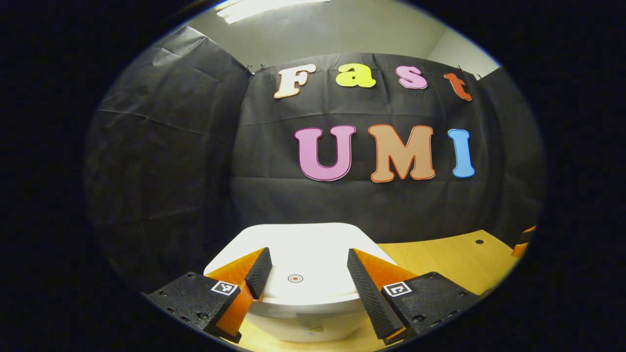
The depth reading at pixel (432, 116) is 0.591 meters.
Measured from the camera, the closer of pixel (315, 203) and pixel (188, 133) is pixel (188, 133).
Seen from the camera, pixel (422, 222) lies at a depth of 0.650 meters.
